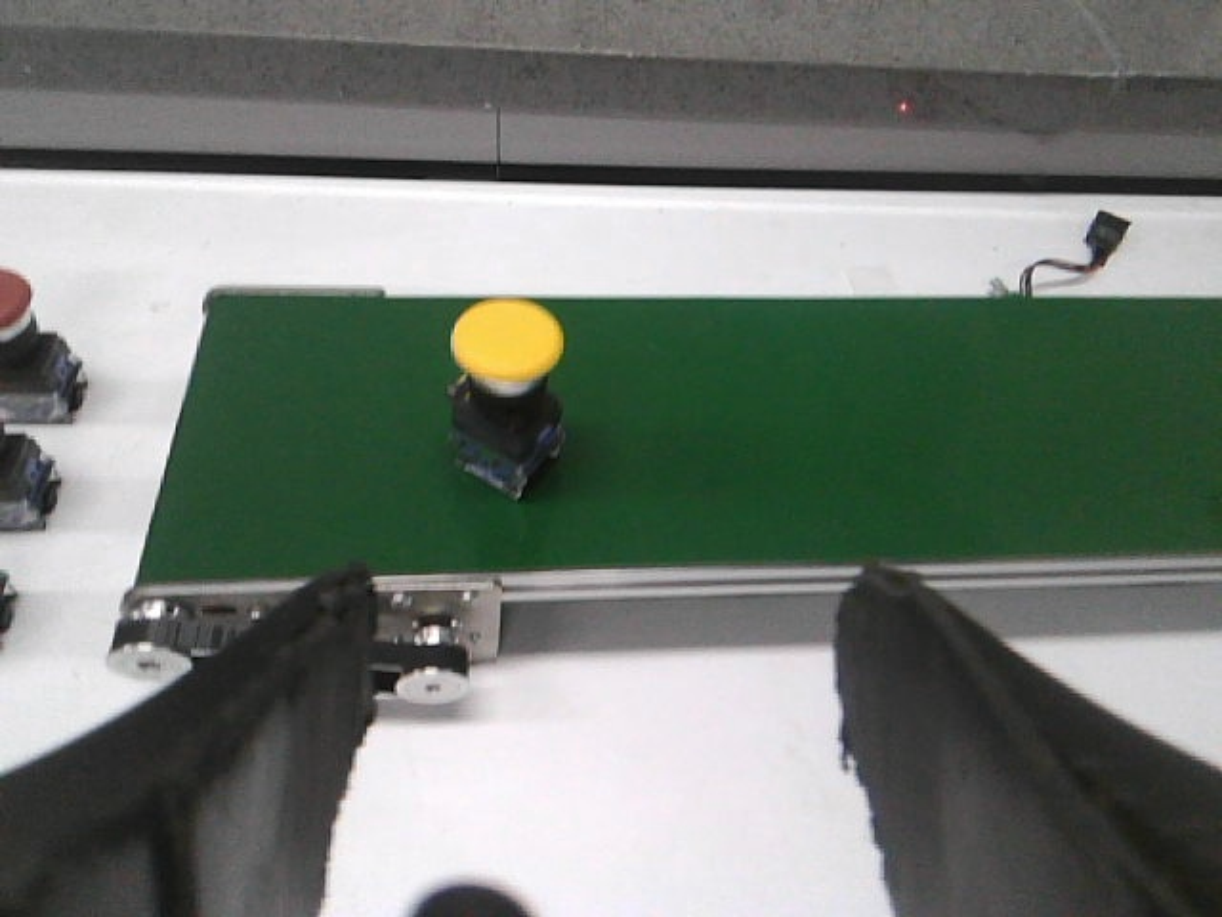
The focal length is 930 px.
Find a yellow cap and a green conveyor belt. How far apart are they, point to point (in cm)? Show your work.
Yellow cap: pixel (506, 339), depth ≈ 32.2 cm
Green conveyor belt: pixel (749, 430), depth ≈ 39.9 cm
Offset across the image ≈ 10.0 cm
Depth offset = 39.9 - 32.2 = 7.7 cm
Distance = √(offset across the image² + depth offset²) = √(10.0² + 7.7²) = 12.6 cm
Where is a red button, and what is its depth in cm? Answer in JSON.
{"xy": [14, 287], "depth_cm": 40.3}
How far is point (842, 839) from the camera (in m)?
0.36
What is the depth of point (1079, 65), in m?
0.56
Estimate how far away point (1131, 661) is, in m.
0.42
